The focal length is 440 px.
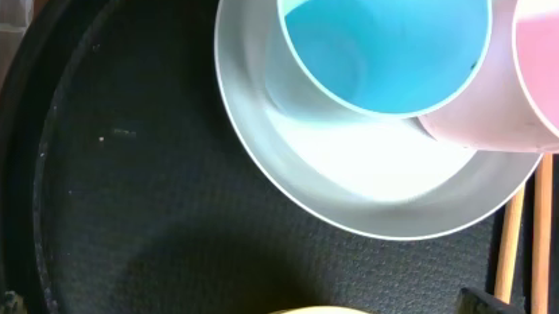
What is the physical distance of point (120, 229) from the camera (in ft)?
0.681

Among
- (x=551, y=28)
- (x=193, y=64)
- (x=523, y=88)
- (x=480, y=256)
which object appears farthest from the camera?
(x=480, y=256)

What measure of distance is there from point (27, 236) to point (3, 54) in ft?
0.281

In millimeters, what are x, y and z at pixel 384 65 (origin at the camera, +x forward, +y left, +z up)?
(220, -51, 45)

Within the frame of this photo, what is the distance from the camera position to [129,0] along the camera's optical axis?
219 mm

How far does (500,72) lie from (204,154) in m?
0.135

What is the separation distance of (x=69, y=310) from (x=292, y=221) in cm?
11.7

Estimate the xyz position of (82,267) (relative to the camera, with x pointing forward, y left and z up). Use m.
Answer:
(0.201, 0.094, -0.053)

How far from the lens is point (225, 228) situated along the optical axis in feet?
0.721

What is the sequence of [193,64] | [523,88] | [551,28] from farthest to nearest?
[193,64]
[551,28]
[523,88]

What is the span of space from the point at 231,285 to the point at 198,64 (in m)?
0.114

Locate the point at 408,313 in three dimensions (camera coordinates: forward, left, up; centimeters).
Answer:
(23.6, -6.8, -8.3)

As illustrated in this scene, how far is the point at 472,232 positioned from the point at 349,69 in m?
0.113

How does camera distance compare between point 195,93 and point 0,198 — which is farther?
point 195,93

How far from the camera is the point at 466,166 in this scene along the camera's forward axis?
0.805 ft

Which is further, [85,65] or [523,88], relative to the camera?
[85,65]

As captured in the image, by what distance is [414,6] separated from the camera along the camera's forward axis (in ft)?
0.607

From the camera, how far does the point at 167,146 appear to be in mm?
217

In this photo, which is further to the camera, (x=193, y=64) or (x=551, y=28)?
(x=193, y=64)

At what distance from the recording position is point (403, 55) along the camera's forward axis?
0.668 ft

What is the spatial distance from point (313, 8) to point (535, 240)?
7.02 inches

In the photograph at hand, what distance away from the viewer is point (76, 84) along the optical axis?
208 mm

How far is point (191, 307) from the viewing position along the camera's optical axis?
0.212 m
